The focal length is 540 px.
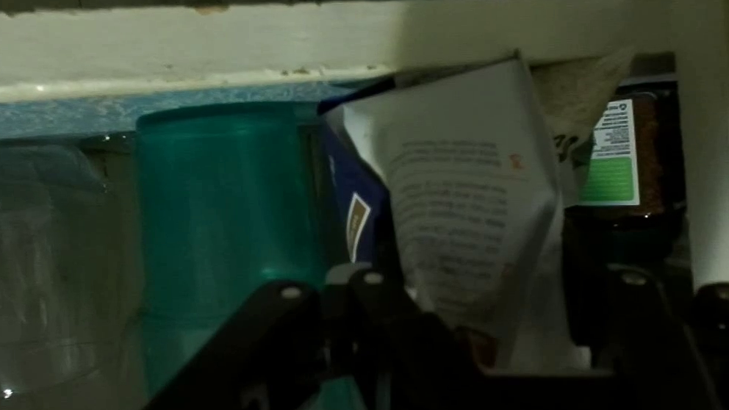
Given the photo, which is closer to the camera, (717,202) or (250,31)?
(250,31)

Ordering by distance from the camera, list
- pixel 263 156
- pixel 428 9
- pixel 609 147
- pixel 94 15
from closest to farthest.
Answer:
pixel 94 15, pixel 428 9, pixel 263 156, pixel 609 147

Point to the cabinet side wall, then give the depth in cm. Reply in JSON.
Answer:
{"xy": [719, 148], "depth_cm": 18.5}

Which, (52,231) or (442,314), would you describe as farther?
(52,231)

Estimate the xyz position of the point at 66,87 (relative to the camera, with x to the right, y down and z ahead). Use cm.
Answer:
(-7.9, -3.1, 14.3)

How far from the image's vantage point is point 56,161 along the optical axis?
25.6 centimetres

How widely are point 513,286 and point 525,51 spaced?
81 millimetres

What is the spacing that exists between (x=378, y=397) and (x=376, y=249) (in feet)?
0.206

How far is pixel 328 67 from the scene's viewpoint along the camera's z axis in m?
0.162

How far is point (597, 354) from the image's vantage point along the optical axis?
5.03 inches

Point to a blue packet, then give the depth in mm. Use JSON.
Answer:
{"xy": [359, 199], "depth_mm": 174}

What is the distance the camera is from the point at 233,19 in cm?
15.1

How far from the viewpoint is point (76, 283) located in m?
0.266

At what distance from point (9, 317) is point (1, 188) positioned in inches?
2.33

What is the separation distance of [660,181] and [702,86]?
0.563ft

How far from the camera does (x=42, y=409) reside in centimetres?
40.3

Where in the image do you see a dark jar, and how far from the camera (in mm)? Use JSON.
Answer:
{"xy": [638, 154], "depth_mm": 343}

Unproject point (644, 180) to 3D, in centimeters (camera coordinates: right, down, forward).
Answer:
(18.0, -1.6, 34.4)

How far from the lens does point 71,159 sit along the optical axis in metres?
0.262

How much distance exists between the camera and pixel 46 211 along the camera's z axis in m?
0.254

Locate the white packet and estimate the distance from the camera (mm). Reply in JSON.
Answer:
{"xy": [462, 199], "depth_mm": 156}

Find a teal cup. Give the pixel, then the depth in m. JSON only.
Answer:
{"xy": [227, 199], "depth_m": 0.223}
